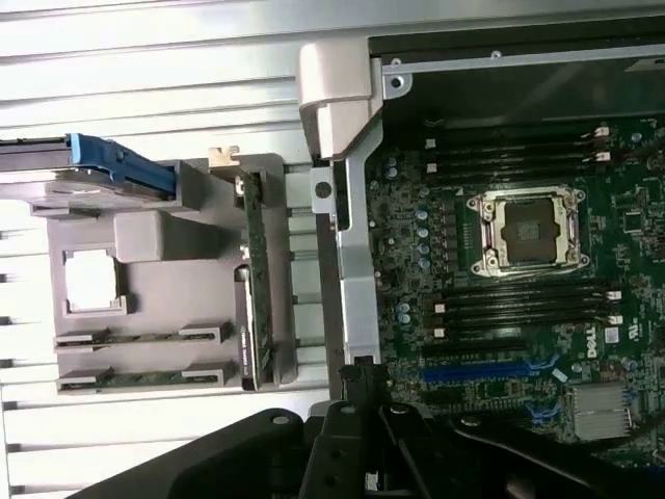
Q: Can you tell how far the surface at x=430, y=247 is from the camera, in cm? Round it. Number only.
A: 36
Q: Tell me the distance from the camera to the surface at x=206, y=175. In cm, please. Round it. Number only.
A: 36
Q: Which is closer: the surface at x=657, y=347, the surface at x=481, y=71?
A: surface at x=481, y=71
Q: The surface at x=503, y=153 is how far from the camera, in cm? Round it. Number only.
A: 35
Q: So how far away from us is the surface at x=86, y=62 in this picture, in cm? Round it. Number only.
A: 37
